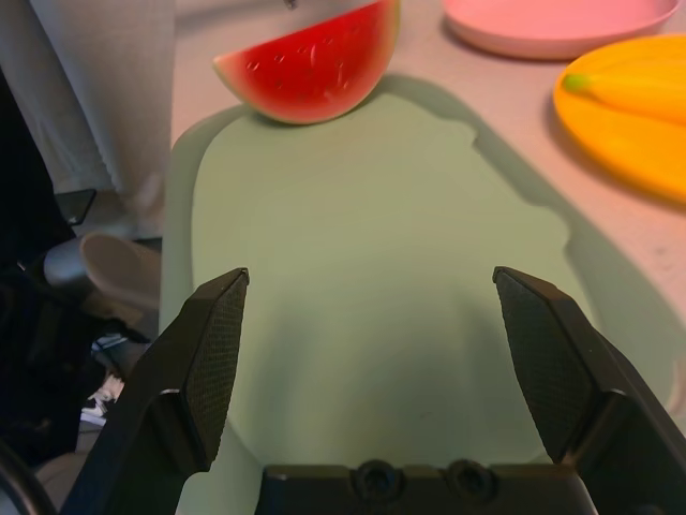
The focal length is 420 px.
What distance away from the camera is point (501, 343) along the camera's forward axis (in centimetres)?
17.9

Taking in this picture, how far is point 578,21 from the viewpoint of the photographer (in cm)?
37.3

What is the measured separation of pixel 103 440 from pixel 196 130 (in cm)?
28.3

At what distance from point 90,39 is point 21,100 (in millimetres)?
215

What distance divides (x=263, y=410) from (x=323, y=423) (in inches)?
1.03

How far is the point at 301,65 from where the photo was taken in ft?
0.884

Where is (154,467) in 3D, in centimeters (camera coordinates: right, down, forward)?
(-3.2, 3.7, 7.4)

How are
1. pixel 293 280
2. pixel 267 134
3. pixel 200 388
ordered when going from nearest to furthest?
pixel 200 388
pixel 293 280
pixel 267 134

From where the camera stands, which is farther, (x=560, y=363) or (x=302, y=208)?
(x=302, y=208)

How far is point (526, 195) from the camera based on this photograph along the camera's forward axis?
23.5 cm

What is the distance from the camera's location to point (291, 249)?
23.1 cm

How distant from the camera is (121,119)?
1.027m

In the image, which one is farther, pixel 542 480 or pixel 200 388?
pixel 200 388

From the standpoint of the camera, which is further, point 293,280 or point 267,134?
point 267,134

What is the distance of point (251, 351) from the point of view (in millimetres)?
193

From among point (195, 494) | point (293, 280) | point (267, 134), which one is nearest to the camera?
point (195, 494)

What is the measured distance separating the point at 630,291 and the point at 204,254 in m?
0.210

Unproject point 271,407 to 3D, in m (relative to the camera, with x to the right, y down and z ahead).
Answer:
(-0.027, 0.062, 0.174)

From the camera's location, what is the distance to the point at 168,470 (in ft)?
0.261

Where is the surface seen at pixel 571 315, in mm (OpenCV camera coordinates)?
(53, 13, 95)

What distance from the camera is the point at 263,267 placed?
0.735 feet

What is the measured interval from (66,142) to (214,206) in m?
0.999
